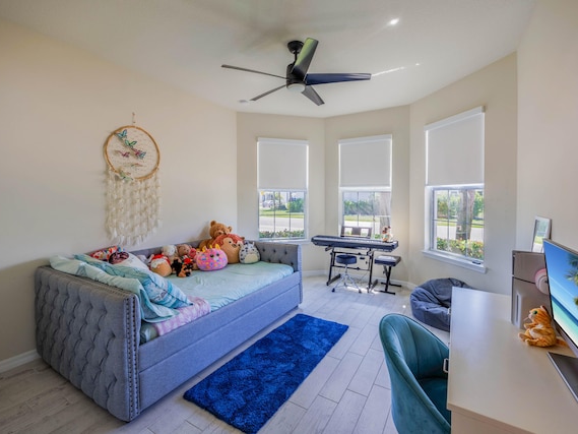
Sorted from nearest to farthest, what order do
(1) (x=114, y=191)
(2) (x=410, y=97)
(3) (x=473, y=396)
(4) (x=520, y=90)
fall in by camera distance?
1. (3) (x=473, y=396)
2. (4) (x=520, y=90)
3. (1) (x=114, y=191)
4. (2) (x=410, y=97)

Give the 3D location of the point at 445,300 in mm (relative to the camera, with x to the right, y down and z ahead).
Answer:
(1930, 1026, 3233)

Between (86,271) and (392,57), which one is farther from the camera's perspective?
(392,57)

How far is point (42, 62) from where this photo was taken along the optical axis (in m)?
2.42

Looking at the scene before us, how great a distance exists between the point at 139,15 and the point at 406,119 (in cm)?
363

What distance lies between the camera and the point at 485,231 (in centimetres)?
308

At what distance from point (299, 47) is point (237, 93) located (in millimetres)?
1414

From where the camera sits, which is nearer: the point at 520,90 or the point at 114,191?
the point at 520,90

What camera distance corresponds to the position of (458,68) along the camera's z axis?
3020mm

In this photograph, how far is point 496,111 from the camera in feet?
9.53

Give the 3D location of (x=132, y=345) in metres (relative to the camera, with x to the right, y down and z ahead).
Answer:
(-0.96, 0.79, 1.66)

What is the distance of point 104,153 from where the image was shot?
285 centimetres

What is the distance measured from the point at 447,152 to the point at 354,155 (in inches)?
57.9

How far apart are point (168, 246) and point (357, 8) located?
310cm

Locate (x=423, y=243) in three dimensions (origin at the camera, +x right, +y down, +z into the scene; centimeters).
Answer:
(202, 40, 396)

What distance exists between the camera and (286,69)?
2.82 metres

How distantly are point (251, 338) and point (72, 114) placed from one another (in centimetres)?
283

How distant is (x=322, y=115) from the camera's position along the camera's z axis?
465 cm

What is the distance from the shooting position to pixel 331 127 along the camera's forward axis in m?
4.75

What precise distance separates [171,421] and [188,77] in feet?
11.1

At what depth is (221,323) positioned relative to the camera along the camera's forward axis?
2.32 metres

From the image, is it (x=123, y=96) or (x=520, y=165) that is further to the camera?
(x=123, y=96)

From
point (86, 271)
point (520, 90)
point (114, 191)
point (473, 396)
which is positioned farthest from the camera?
point (114, 191)
